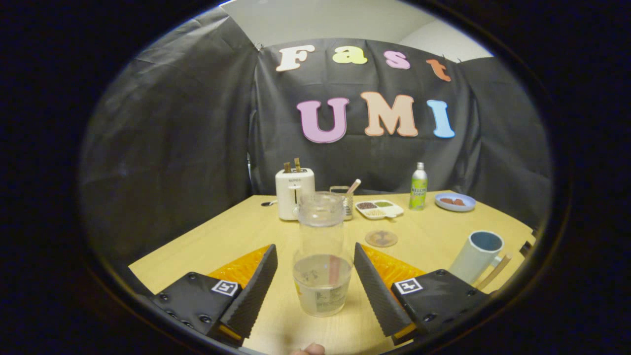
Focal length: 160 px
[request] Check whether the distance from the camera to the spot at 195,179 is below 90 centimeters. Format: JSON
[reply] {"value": true}
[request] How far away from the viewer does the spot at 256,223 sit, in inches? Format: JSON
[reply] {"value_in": 19.2}
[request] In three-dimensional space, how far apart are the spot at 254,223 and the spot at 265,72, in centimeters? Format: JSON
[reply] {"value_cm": 112.0}
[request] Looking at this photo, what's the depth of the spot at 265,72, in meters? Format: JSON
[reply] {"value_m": 0.826}
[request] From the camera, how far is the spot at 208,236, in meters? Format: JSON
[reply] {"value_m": 0.385}
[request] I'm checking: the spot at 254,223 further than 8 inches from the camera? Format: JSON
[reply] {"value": true}
